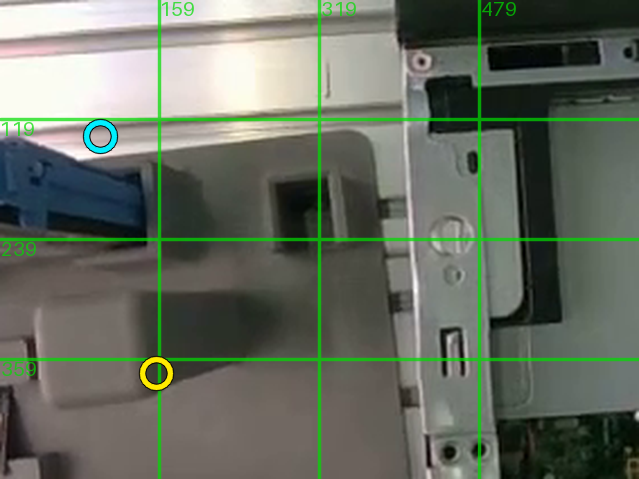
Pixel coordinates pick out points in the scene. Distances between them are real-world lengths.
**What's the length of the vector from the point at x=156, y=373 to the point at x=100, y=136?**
0.176 m

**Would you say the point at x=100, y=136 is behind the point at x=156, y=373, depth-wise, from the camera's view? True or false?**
True

